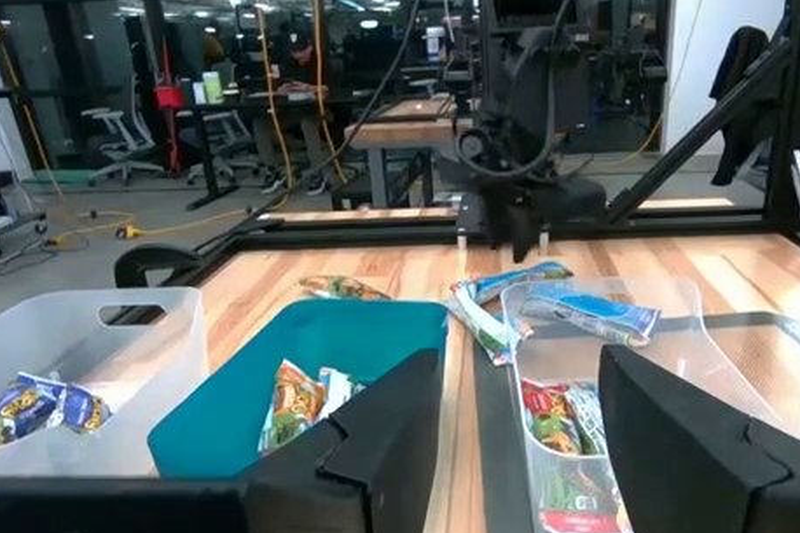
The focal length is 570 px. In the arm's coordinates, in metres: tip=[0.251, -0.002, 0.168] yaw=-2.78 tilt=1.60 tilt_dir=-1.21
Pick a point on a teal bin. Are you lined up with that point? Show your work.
Teal bin: pixel (353, 334)
Spot straight below the gripper: below the image
Error right in the image ≈ -0.110 m
Error up in the image ≈ 0.305 m
Image right, in the arm's axes = (cos(yaw), sin(yaw)) = (cos(-2.78), sin(-2.78)) = (-0.935, -0.354)
Image up, in the arm's axes = (-sin(yaw), cos(yaw)) = (0.354, -0.935)
Move = error right × image right + error up × image up = -0.110 × (-0.935, -0.354) + 0.305 × (0.354, -0.935) = (0.211, -0.246) m
Target = tip + move = (0.251, -0.002) + (0.211, -0.246) = (0.462, -0.248) m
Length of the move = √(0.211² + (-0.246)²) = 0.324 m
Lined up (within 0.02 m)? 0.324 ≥ 0.02, so no
